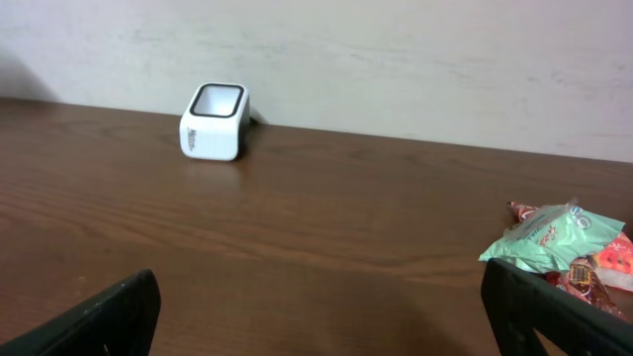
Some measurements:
Question: quick check: the mint-green packet left or right of the tool tip
Answer: Right.

Question: Moving forward 100 mm along where it's aimed, does the hand stay short of the mint-green packet?
Answer: Yep.

